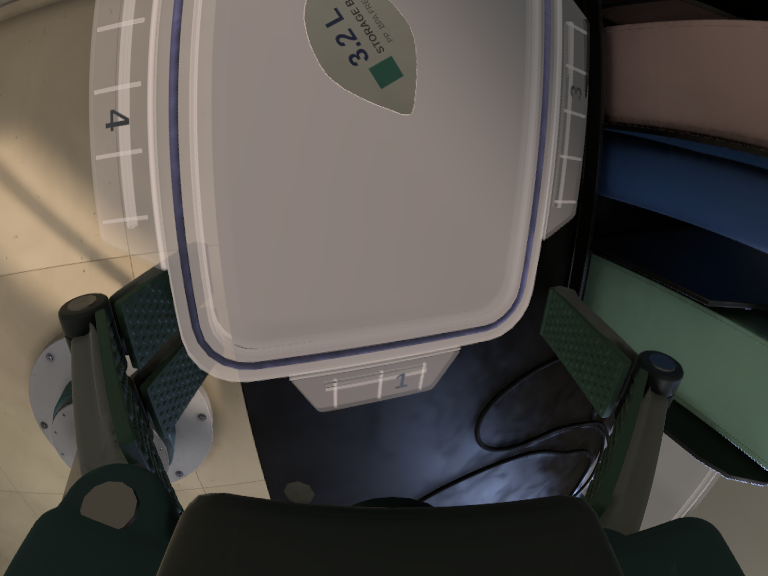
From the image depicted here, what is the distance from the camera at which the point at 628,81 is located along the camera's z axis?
0.142m

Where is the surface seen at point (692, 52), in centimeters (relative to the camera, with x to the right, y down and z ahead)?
(13.7, -10.5, 10.3)

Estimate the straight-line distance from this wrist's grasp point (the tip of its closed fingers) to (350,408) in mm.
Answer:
56

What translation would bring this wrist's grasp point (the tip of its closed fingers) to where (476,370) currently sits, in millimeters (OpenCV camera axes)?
(55, 38, 31)

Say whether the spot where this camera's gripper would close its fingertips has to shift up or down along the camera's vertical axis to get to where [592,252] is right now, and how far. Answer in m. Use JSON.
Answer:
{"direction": "up", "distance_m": 0.030}

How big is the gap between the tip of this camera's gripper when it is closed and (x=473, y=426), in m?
0.113

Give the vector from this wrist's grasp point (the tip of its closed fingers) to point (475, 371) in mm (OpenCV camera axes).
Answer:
(54, 39, 31)

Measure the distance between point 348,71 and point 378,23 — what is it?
2.2 centimetres

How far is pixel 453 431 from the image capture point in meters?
0.222

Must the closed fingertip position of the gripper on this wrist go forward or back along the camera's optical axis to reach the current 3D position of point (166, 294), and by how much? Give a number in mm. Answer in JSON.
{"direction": "back", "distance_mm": 47}

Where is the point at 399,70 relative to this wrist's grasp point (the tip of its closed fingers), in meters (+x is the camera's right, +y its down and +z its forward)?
(0.007, -0.089, -0.054)

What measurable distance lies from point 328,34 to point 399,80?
3.1 centimetres

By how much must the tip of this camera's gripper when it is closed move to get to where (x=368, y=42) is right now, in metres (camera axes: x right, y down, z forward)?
(-0.004, -0.096, -0.062)

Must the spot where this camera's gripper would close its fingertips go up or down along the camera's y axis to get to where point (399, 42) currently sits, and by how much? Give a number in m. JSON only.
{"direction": "up", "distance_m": 0.099}

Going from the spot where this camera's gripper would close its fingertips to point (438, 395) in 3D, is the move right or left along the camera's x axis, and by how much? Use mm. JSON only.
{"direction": "right", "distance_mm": 32}

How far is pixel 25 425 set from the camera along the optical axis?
0.714 meters

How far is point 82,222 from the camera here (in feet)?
2.099

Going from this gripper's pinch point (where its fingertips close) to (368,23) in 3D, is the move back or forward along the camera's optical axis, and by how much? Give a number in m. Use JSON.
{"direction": "back", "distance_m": 0.065}

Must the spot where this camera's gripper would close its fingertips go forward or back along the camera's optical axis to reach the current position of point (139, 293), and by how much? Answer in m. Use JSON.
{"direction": "back", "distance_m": 0.065}

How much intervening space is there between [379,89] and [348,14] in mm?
31
